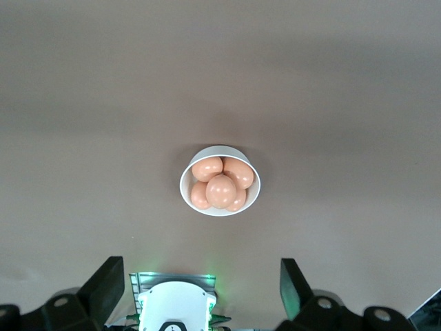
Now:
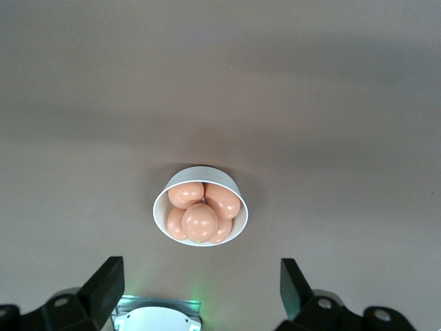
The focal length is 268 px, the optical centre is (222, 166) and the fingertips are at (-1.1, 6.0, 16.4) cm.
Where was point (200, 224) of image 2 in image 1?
[222, 191]
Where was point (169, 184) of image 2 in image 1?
[192, 161]
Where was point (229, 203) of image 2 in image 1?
[244, 175]
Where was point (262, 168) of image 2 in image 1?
[270, 146]
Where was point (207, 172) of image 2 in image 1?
[225, 149]
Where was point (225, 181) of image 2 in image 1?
[241, 156]
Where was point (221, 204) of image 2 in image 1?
[238, 176]
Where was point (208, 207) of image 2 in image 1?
[227, 177]
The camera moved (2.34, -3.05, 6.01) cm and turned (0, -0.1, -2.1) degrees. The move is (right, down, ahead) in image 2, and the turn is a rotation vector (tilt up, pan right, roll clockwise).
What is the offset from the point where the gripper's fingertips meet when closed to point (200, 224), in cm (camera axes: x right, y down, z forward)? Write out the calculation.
In image 1: (222, 191)
Lens distortion: small
Without the rotation = (222, 191) rotated by (0, 0.1, 2.1) degrees = (222, 191)
Disparity in y = 191 - 224 = -33 px
Pixels from centre = 191 - 166 = 25 px
Depth = (focal length * move down - pixels from centre * move ahead) / disparity = (268 * (-3.05) - 25 * 6.01) / (-33) = (-817.4 - 150.25) / (-33) = -967.65 / (-33) = 29.3 cm
Right of the camera = (x - centre x) * depth / focal length = (200 - 222) * 29.3 / 268 = -2.4 cm
Down from the camera = (y - centre y) * depth / focal length = (224 - 166) * 29.3 / 268 = 6.3 cm
From the fingertips = (right, down, depth) - fingertips = (-2.4, 6.3, 29.3) - (-1.1, 6.0, 16.4) = (-1.3, 0.3, 12.9) cm
Between the fingers? no
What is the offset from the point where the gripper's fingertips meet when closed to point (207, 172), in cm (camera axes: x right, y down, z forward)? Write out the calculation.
In image 1: (225, 149)
Lens distortion: small
Without the rotation = (225, 149) rotated by (0, 0.1, 2.1) degrees = (226, 149)
Disparity in y = 149 - 172 = -23 px
Pixels from centre = 149 - 166 = -17 px
Depth = (focal length * move down - pixels from centre * move ahead) / disparity = (268 * (-3.05) - (-17) * 6.01) / (-23) = (-817.4 - (-102.17)) / (-23) = -715.23 / (-23) = 31.1 cm
Right of the camera = (x - centre x) * depth / focal length = (207 - 222) * 31.1 / 268 = -1.7 cm
Down from the camera = (y - centre y) * depth / focal length = (172 - 166) * 31.1 / 268 = 0.7 cm
From the fingertips = (right, down, depth) - fingertips = (-1.7, 0.7, 31.1) - (-1.1, 6.0, 16.4) = (-0.6, -5.3, 14.7) cm
Between the fingers? no
